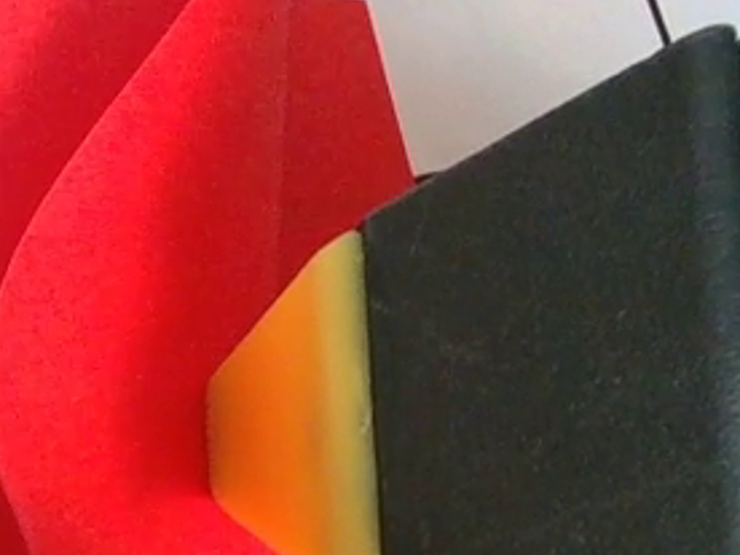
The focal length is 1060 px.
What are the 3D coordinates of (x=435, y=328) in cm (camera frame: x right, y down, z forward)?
(0.6, 0.5, 9.6)

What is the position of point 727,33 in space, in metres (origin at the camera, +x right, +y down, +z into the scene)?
(0.031, -0.021, 0.096)

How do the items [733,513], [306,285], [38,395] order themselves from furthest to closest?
1. [38,395]
2. [306,285]
3. [733,513]

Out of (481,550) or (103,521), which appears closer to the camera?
(481,550)

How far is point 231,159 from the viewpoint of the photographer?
14.1 cm

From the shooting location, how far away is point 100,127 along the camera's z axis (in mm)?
142

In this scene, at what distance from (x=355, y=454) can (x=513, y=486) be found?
1.6 centimetres

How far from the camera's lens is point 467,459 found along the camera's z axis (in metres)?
0.093

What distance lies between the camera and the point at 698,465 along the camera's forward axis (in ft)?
0.282

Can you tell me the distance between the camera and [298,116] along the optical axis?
0.557ft

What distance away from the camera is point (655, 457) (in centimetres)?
8.7

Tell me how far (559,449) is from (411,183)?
0.321ft

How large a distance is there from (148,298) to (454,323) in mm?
51

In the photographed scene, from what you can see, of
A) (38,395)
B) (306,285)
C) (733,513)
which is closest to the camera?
(733,513)

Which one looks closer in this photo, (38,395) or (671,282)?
(671,282)

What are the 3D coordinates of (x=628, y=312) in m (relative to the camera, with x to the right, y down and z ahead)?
(0.022, 0.003, 0.089)

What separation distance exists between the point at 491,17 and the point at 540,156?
122 millimetres

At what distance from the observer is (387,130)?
18.2 cm

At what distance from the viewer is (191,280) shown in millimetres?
135

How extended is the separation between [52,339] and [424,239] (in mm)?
54

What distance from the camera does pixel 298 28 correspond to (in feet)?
0.575
